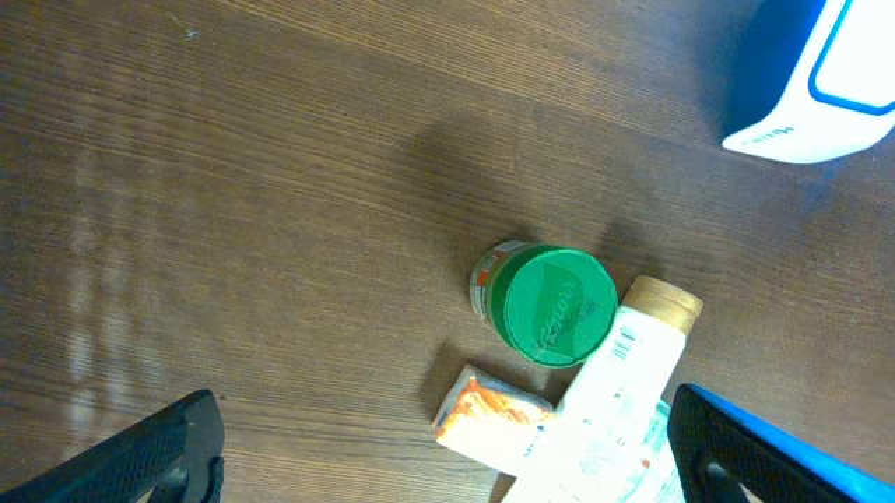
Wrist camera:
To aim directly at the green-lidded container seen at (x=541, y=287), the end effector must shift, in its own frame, down.
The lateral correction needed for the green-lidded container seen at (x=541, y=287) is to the right.
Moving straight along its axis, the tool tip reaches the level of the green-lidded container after 14 cm.
